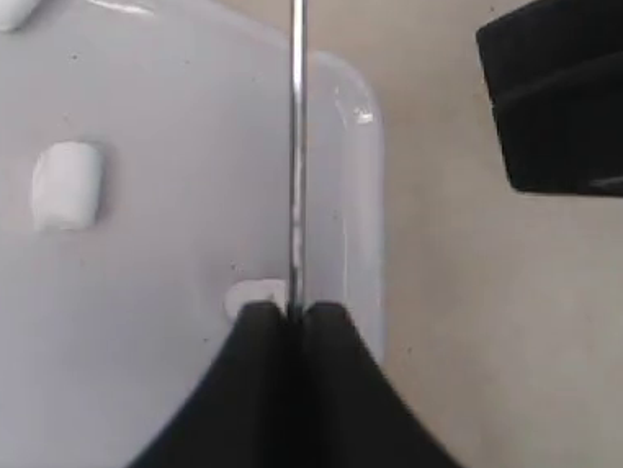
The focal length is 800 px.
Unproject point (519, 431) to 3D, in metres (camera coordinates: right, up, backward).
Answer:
(0.110, -0.103, -0.448)

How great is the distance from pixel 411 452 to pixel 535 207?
1.427ft

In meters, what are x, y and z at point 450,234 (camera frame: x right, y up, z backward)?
(0.073, 0.000, -0.431)

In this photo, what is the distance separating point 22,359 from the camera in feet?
0.850

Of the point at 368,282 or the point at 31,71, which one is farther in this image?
the point at 368,282

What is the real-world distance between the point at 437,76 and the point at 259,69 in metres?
0.138

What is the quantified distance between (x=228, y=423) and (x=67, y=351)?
0.200m

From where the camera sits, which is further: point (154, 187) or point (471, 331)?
point (471, 331)

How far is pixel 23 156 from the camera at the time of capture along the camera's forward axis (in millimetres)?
266

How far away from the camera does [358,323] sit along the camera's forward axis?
1.199 feet

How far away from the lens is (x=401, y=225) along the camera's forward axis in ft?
1.323

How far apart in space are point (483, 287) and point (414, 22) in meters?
0.150

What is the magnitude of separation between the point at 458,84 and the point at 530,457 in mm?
206

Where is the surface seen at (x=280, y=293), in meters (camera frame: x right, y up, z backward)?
(-0.013, -0.025, -0.338)

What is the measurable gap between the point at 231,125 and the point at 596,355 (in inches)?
11.98

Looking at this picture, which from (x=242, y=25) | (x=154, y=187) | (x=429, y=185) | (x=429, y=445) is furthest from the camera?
(x=429, y=185)

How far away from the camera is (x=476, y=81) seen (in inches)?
18.66

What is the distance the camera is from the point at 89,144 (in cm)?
26.6

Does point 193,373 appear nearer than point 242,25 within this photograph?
Yes

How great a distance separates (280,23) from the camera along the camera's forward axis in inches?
14.39

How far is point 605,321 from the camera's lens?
0.534 m

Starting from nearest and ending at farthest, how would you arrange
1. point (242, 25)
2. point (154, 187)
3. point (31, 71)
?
1. point (31, 71)
2. point (154, 187)
3. point (242, 25)

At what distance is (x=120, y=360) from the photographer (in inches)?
11.16
